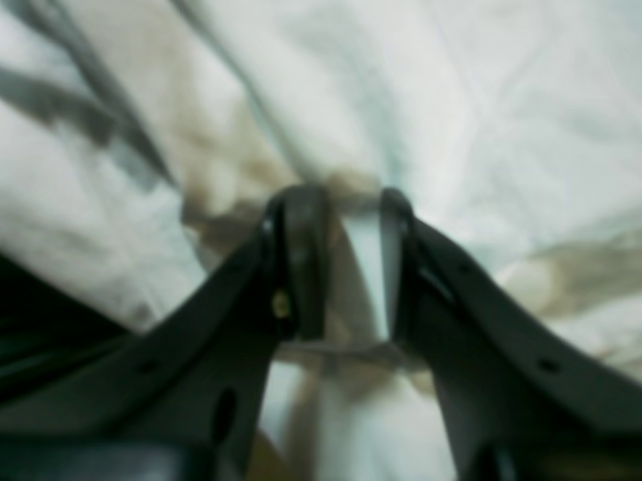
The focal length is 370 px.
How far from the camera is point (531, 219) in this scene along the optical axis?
0.350 ft

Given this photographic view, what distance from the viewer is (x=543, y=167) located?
0.350 ft

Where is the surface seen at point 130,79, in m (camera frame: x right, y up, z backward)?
(-0.056, 0.048, -0.112)

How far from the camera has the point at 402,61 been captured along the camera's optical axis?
0.347ft

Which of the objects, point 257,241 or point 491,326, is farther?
point 257,241

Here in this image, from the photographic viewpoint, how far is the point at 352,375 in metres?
0.116

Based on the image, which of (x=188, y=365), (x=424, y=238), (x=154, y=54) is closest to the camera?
(x=188, y=365)

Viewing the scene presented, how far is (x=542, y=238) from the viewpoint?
107 millimetres

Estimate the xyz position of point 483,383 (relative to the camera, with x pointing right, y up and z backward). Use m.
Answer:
(0.029, -0.026, -0.063)

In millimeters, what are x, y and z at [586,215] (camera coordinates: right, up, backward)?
(81, 8, -105)

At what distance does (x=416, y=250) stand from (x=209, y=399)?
54 millimetres

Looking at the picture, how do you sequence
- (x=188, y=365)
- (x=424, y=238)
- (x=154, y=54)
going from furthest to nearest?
(x=154, y=54) → (x=424, y=238) → (x=188, y=365)

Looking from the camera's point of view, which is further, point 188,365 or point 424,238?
point 424,238

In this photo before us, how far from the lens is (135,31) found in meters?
0.112

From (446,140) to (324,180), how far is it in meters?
0.039

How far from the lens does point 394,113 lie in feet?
0.351

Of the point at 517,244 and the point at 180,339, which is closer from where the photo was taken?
the point at 180,339

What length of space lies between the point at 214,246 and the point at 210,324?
5.1 centimetres

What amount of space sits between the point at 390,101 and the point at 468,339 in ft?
0.237

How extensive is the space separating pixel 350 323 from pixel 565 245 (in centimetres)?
7.1

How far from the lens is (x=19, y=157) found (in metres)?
0.125

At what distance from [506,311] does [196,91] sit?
10.4cm

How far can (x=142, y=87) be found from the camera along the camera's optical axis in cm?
11.3
